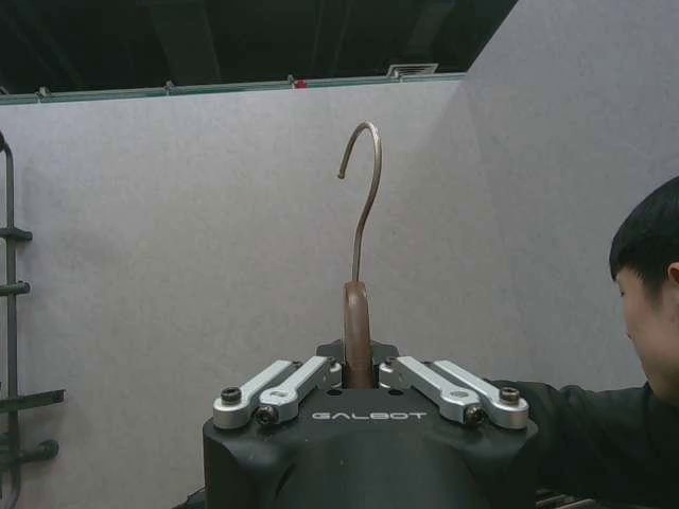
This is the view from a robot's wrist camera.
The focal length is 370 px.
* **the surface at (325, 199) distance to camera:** 4.4 feet
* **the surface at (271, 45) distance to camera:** 10.2 feet
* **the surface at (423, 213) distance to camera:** 4.6 feet
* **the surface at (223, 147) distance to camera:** 4.3 feet
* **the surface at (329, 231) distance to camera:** 4.3 feet
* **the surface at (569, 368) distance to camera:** 3.8 feet
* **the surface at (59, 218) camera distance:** 3.8 feet
